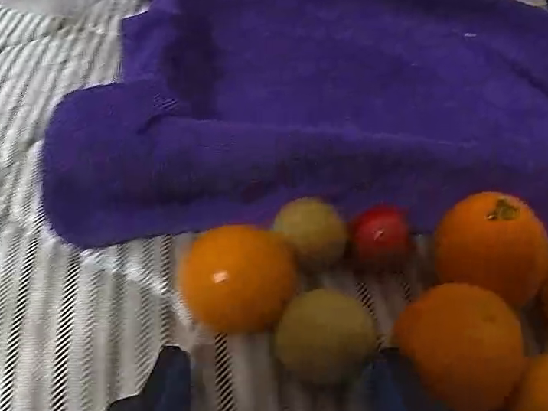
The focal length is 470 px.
Q1. Who is nearer to the camera, the purple towel or the smaller yellow-green round fruit at pixel x=324, y=337?
A1. The smaller yellow-green round fruit is the nearer one.

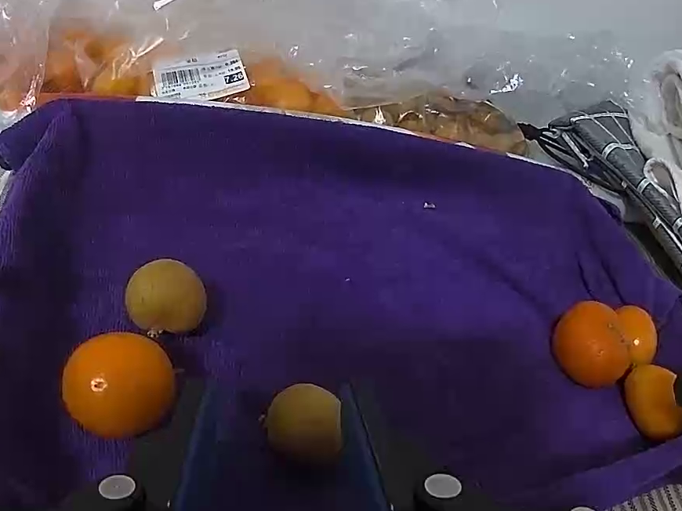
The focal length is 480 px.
Q2. Who is nearer to the camera, the larger orange fruit at pixel x=118, y=385 or the smaller yellow-green round fruit at pixel x=166, y=296?
A2. The larger orange fruit is the nearer one.

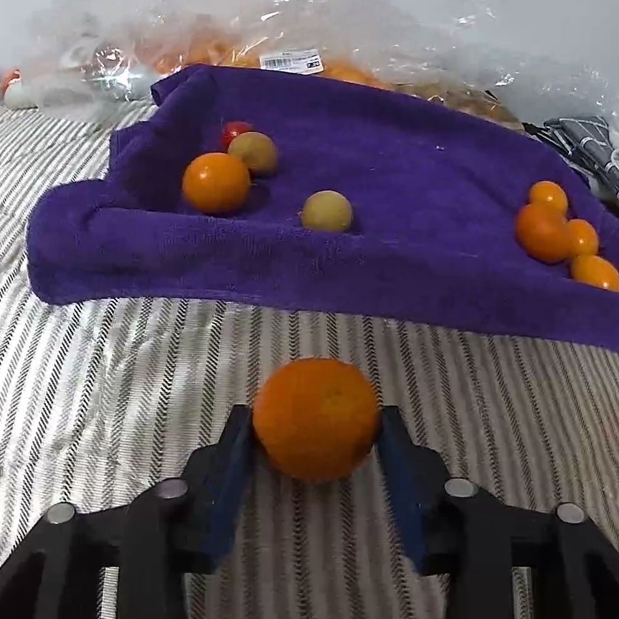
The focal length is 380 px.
Q3. Who is nearer to the camera, the purple towel or the larger orange fruit at pixel x=315, y=413?
A3. The larger orange fruit is the nearer one.

